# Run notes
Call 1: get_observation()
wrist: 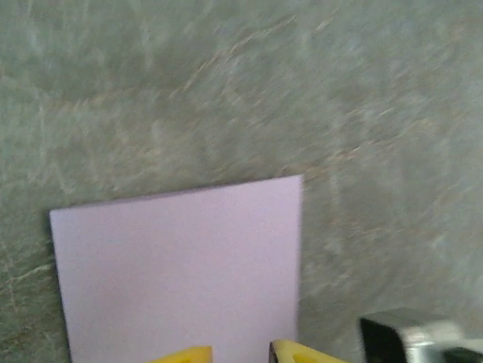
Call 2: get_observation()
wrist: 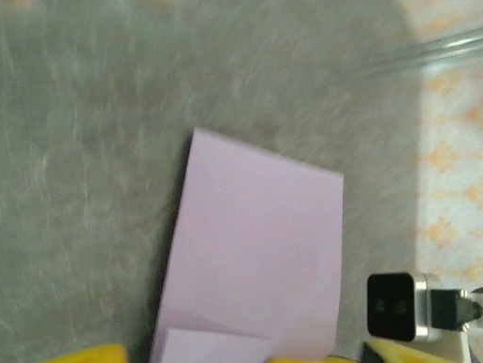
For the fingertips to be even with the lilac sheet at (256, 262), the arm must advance 107 millimeters.
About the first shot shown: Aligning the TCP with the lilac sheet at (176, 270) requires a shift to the left.
